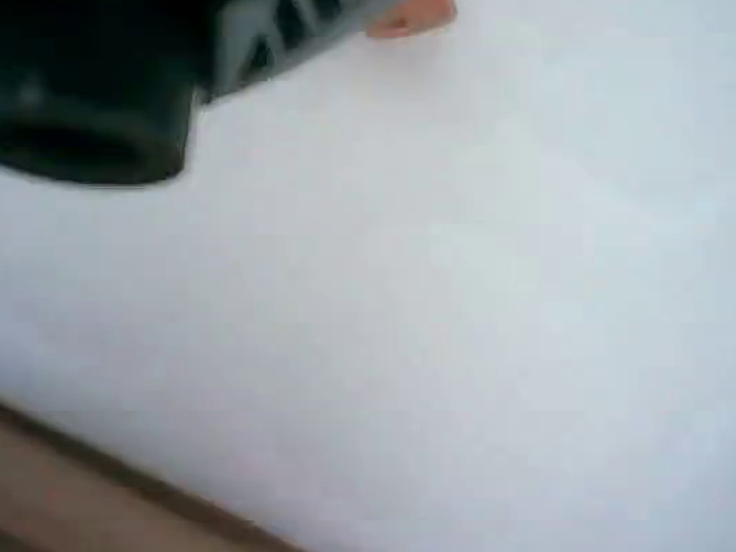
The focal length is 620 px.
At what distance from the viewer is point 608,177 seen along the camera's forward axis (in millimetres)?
237

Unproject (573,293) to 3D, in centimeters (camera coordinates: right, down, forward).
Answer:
(7.7, 0.6, 23.1)

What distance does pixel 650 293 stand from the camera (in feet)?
0.754

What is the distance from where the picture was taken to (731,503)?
0.712 feet

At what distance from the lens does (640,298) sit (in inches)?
9.05

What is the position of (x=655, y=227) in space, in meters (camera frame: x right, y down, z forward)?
(0.109, -0.018, 0.233)

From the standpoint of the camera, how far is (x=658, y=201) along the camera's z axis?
23.5 centimetres

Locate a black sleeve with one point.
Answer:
(67,92)

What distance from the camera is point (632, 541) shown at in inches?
8.54

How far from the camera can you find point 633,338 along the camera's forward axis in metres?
0.228

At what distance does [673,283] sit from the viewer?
230mm
